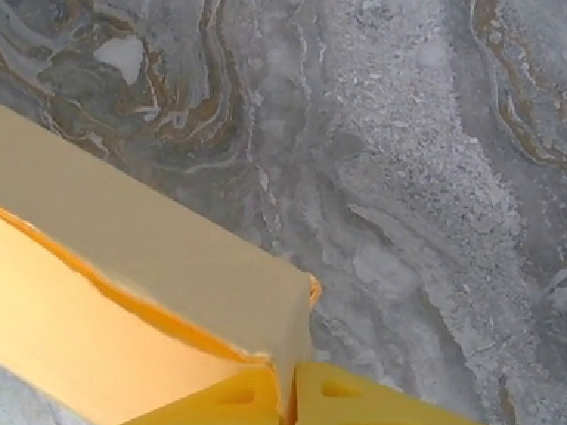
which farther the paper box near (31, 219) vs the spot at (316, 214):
spot at (316, 214)
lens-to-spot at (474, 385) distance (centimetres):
21
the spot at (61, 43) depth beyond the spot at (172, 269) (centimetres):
14
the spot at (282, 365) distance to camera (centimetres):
8
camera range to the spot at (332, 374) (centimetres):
9
